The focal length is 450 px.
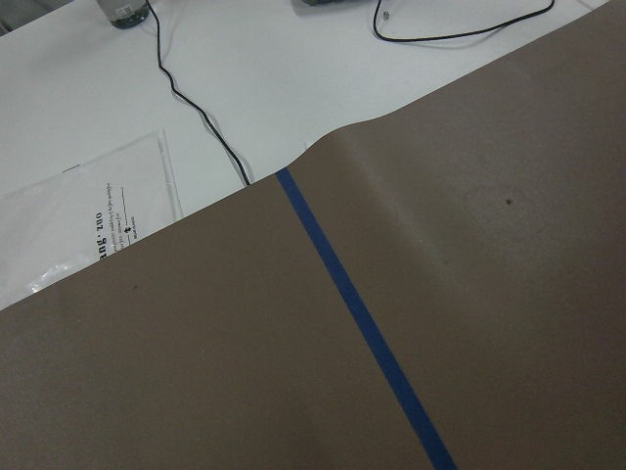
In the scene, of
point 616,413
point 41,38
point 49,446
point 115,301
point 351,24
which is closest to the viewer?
point 616,413

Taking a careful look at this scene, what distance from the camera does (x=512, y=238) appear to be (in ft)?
0.93

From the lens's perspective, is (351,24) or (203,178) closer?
(203,178)

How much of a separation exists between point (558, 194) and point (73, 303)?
1.137 ft

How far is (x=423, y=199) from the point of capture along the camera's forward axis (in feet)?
1.03

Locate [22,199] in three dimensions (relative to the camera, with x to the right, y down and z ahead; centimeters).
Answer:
(-36.2, -4.8, 56.6)

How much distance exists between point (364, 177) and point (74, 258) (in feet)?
1.13

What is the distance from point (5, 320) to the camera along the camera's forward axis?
0.34m

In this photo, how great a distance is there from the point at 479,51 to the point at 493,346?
1.298ft

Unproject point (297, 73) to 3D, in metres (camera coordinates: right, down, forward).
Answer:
(-0.020, -0.206, 0.574)

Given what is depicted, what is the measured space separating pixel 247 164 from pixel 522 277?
33.2 centimetres

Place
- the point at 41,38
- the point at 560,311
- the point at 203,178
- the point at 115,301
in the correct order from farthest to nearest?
the point at 41,38 > the point at 203,178 > the point at 115,301 > the point at 560,311

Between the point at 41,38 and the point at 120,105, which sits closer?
the point at 120,105

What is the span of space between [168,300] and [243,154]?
248mm

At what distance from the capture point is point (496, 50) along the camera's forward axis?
1.700ft

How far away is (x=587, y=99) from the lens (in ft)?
1.07

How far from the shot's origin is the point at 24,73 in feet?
2.36

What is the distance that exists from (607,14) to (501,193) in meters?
0.20

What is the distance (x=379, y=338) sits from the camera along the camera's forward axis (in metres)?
0.27

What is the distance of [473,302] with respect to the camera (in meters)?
0.27

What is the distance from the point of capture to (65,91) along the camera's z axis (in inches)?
26.34

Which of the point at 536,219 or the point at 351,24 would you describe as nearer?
the point at 536,219

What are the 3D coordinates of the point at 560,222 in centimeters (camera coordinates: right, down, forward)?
(15.4, -0.9, 28.3)
